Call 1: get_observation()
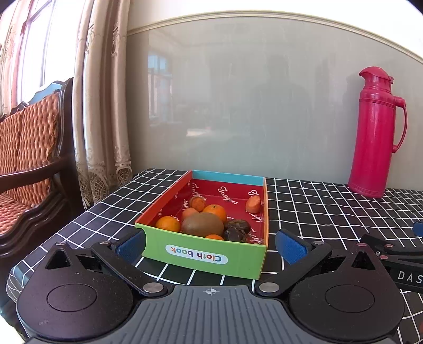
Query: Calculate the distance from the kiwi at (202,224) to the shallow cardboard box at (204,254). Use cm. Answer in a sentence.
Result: It's about 5.3 centimetres.
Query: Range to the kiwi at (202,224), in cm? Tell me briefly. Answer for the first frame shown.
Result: Close to 26.7 centimetres.
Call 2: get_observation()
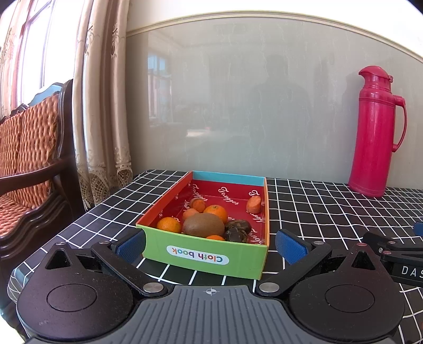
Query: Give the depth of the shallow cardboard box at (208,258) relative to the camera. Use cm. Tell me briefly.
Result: About 22.2 centimetres.
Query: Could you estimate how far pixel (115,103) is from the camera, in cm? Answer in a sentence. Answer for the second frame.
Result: It's roughly 57.5 centimetres from the lens.
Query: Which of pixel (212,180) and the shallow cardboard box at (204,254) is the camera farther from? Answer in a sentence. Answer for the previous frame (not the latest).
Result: That would be pixel (212,180).
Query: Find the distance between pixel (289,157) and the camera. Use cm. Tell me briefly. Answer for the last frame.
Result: 58.4 centimetres or so.
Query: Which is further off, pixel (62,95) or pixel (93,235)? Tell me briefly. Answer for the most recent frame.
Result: Pixel (62,95), I'd say.
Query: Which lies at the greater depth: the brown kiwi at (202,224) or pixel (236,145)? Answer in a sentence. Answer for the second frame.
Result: Pixel (236,145) is further away.
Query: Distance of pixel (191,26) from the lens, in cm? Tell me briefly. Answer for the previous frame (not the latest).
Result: 51.1 centimetres, roughly.
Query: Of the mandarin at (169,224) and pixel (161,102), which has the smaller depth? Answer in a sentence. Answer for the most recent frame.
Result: That's the mandarin at (169,224).
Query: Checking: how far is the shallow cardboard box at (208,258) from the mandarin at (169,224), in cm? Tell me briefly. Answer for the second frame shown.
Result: Best guess: 8.4 centimetres.
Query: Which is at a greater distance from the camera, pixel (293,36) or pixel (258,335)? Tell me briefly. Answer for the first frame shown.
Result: Probably pixel (293,36).
